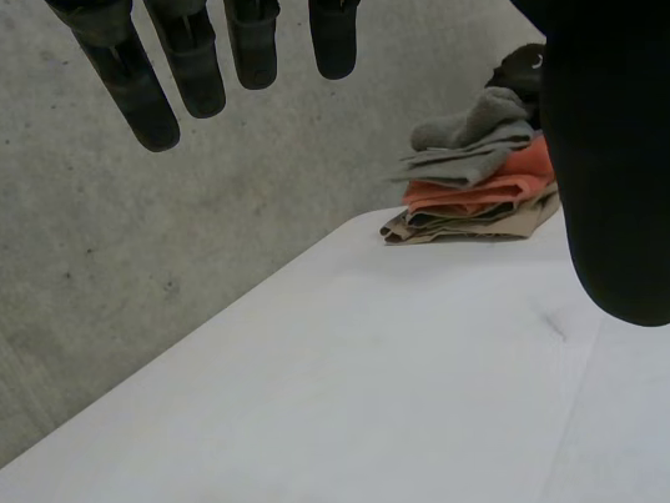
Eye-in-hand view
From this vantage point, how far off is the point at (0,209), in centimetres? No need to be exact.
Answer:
The camera is 56 cm from the point at (0,209).
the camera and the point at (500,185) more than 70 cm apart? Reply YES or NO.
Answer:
NO
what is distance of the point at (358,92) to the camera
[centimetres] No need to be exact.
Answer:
Roughly 106 cm.
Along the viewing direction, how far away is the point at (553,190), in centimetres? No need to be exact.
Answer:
I'd estimate 60 cm.
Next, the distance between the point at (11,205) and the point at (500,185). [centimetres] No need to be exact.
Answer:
Estimated: 57 cm.
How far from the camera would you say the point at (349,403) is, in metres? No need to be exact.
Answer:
It's about 0.40 m away.
